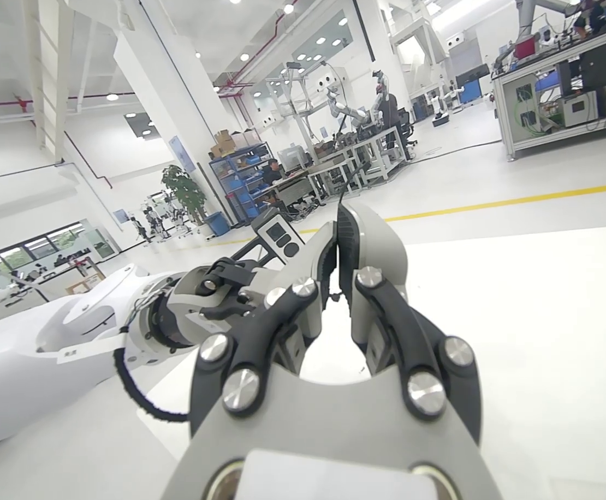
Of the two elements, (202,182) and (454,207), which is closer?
(454,207)

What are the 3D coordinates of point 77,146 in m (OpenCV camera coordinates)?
(-5.025, -2.433, 6.015)

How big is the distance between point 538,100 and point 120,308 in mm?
3507

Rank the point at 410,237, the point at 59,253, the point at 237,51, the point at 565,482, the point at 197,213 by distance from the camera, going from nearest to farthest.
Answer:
the point at 565,482, the point at 410,237, the point at 197,213, the point at 237,51, the point at 59,253

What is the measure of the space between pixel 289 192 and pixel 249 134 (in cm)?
130.0

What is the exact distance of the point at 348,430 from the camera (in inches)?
2.30

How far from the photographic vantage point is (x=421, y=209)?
2.344m

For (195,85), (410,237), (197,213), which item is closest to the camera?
(410,237)

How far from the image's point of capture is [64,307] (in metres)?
0.290

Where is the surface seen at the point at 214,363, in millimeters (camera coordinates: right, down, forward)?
(-23, 30, 74)

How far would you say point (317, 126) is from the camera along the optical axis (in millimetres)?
5214

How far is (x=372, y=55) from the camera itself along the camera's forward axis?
506.7 cm

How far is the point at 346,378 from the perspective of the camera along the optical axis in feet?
1.345

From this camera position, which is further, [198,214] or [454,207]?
[198,214]

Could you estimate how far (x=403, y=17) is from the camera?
485.6 centimetres

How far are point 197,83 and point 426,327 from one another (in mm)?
4954

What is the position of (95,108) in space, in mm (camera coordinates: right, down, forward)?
(-4719, -3336, 5955)

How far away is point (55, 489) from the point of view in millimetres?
1550

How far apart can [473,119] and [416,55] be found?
2113 mm

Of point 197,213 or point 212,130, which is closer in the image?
point 212,130

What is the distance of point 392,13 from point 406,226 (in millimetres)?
6203

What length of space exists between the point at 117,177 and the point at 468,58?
8.671 m

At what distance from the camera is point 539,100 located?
2027 mm
